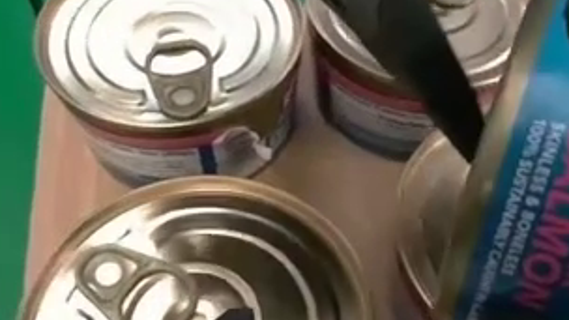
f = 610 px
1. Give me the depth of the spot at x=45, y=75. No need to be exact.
about 20 centimeters
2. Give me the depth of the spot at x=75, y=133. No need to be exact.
about 24 centimeters
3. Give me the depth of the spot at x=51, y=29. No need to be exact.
about 21 centimeters
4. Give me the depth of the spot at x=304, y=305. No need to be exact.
about 15 centimeters
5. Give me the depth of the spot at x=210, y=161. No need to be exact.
about 20 centimeters
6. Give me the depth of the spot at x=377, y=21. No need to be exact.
about 11 centimeters
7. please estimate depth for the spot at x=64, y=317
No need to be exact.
about 15 centimeters
